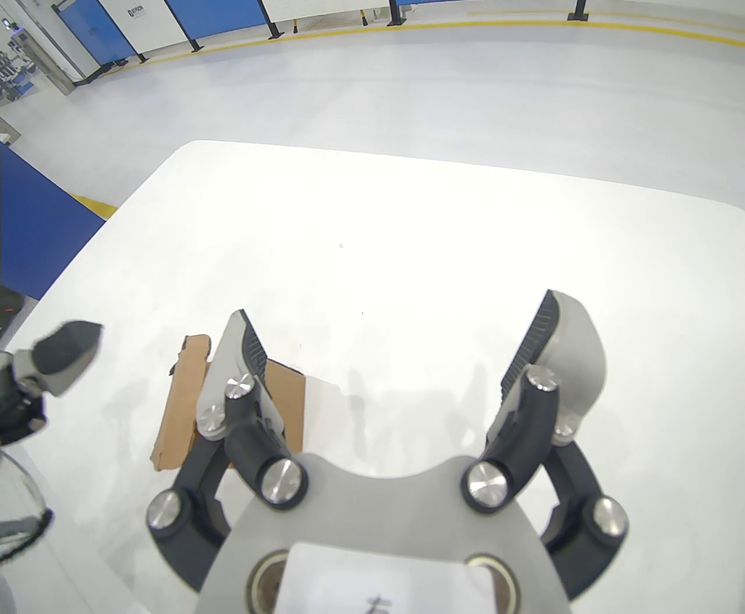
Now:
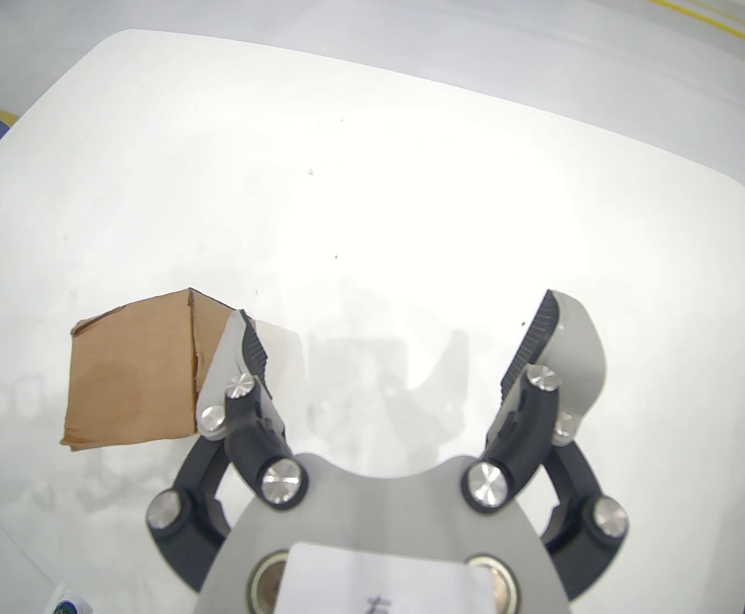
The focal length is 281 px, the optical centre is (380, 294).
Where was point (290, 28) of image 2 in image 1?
[323, 112]
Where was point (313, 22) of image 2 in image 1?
[341, 104]
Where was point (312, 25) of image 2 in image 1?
[341, 107]
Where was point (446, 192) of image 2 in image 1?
[457, 248]
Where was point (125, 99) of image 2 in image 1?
[198, 197]
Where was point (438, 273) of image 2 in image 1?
[455, 319]
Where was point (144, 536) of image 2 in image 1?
hidden
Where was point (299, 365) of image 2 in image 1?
[340, 405]
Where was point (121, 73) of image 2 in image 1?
[194, 177]
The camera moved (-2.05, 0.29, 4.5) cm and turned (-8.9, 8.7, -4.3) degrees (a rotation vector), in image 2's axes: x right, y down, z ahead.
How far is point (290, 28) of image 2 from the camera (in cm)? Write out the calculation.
In image 1: (323, 112)
Lens distortion: too large to triangulate
Estimated depth ≈ 147.6 cm
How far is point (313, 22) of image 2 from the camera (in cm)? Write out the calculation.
In image 1: (341, 104)
Lens distortion: too large to triangulate
Estimated depth ≈ 148.9 cm
